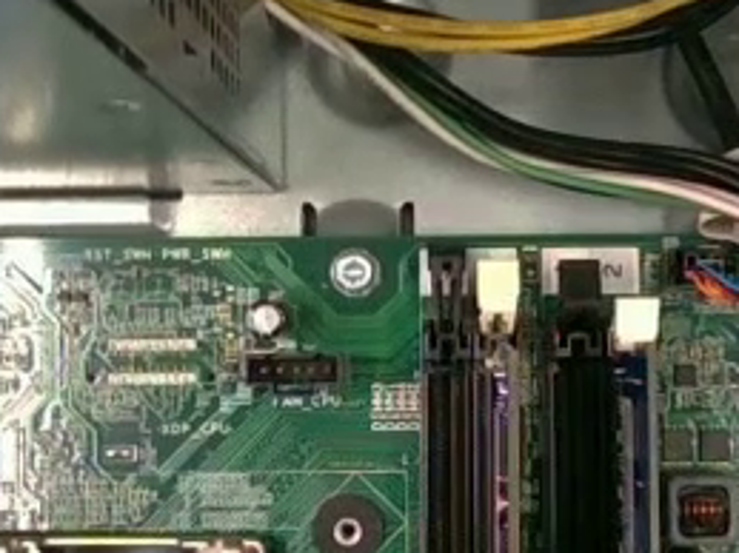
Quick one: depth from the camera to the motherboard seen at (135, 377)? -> About 0.193 metres.
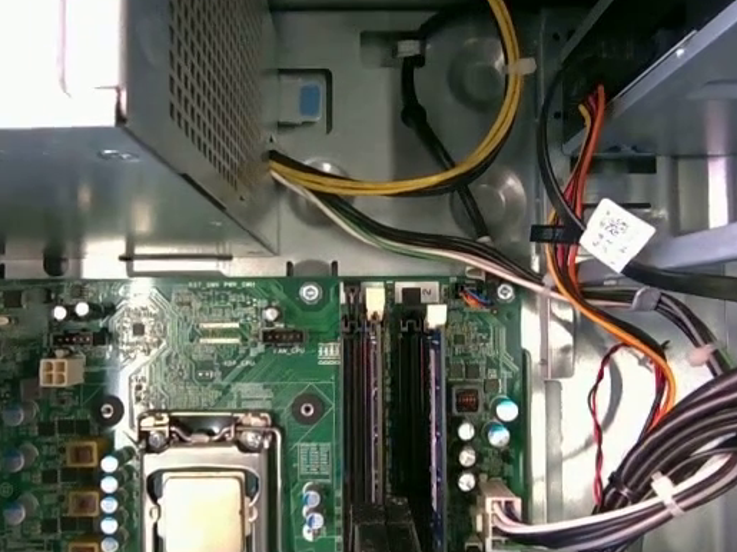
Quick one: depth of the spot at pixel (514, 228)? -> About 0.225 metres.
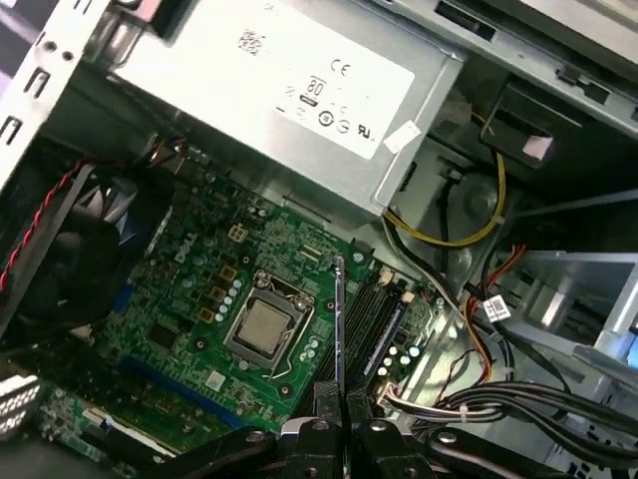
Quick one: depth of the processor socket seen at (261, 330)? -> About 0.302 metres.
